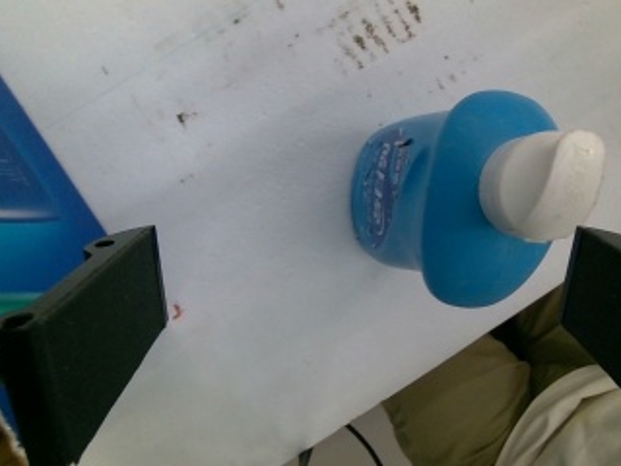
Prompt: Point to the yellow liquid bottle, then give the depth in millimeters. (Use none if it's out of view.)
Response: none

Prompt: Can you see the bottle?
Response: Yes

